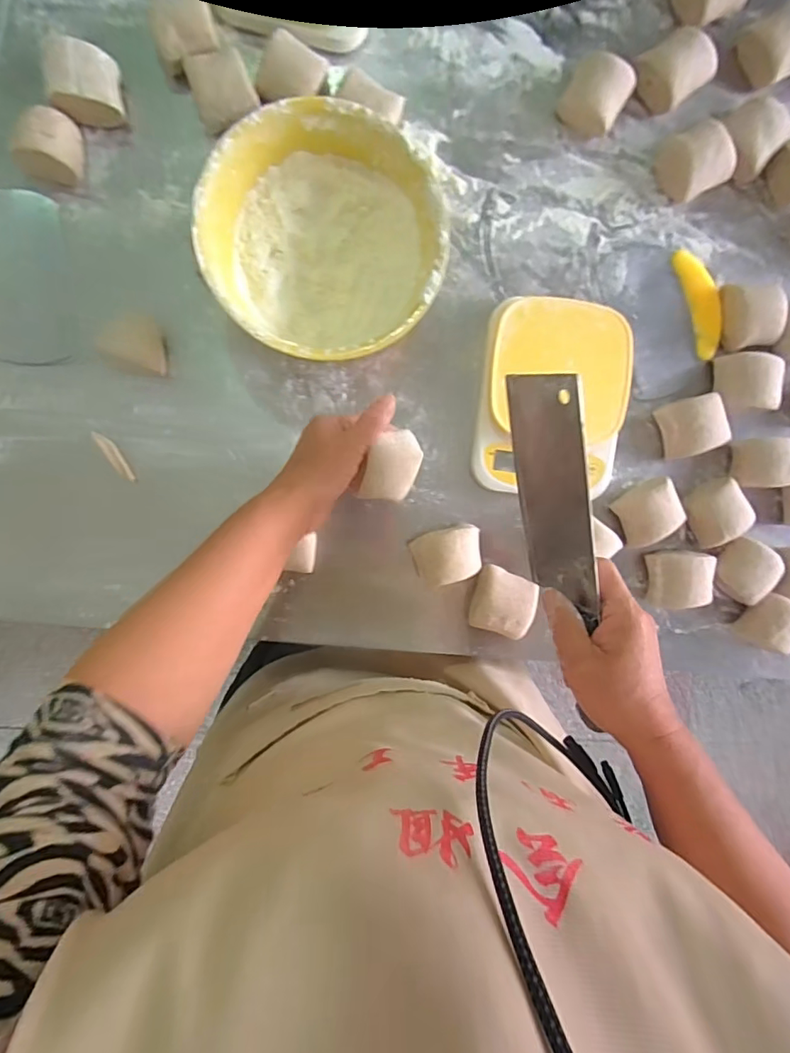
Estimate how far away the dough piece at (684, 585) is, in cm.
56.5
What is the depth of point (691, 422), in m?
0.531
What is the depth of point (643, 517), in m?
0.537
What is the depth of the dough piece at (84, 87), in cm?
47.2
